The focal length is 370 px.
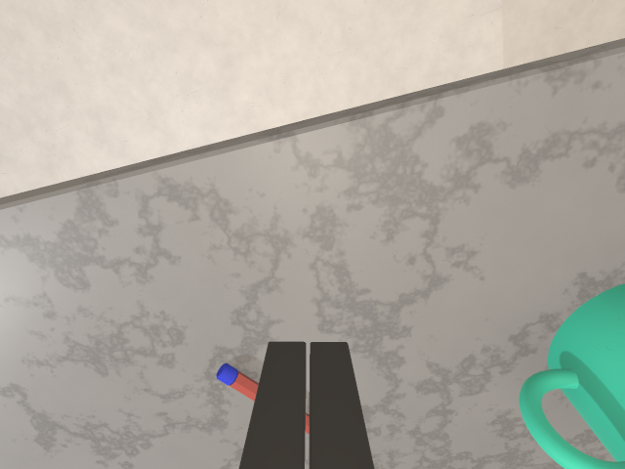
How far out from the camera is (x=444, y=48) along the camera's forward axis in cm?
88.1

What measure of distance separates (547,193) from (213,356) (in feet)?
0.647

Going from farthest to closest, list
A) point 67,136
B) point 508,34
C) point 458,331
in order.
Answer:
1. point 67,136
2. point 508,34
3. point 458,331

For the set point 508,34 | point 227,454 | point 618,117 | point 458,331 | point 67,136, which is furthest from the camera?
point 67,136

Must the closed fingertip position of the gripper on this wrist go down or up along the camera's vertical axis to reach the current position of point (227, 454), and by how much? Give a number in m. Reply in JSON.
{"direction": "down", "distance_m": 0.117}

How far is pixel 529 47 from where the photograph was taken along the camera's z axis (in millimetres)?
881

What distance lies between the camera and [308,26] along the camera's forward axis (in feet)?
2.828

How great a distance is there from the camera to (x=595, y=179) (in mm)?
173

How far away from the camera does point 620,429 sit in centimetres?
16.5

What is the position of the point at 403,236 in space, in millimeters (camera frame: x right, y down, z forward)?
(46, 1, 185)

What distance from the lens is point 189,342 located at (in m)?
0.212

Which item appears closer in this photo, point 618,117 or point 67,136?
point 618,117

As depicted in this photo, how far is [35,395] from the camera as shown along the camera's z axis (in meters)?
0.229

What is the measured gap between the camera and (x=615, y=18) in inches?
33.71

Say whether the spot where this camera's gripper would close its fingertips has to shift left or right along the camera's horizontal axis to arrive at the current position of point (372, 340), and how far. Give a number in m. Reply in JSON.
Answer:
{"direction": "right", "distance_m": 0.036}

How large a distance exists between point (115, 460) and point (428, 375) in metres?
0.221

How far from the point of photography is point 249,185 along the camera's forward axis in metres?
0.173

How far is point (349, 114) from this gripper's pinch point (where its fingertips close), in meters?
0.117

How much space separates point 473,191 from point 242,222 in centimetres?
11.2

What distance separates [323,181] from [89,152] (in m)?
1.027

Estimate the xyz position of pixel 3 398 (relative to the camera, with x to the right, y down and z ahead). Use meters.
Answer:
(-0.193, 0.102, 0.230)

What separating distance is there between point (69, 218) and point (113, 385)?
0.111 metres

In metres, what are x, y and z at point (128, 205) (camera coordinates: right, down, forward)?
(-0.089, -0.014, 0.177)

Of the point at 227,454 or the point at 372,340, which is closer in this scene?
the point at 372,340

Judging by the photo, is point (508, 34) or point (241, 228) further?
point (508, 34)

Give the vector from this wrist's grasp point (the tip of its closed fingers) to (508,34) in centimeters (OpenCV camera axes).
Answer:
(46.4, -50.6, 77.8)

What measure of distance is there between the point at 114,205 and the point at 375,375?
17.3cm
